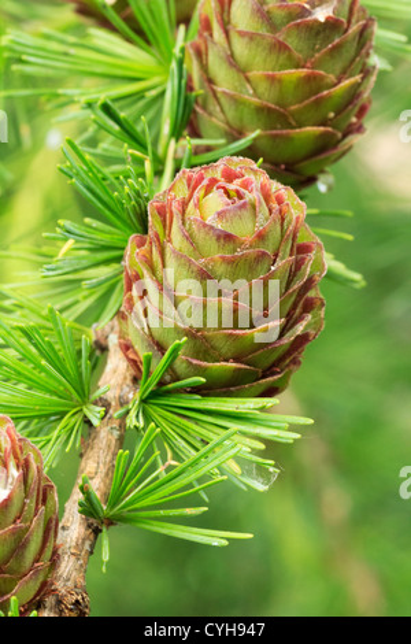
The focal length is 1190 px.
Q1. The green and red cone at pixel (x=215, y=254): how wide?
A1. 2.3 cm

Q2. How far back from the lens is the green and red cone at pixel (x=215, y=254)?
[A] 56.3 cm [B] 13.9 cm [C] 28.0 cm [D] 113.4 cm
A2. B

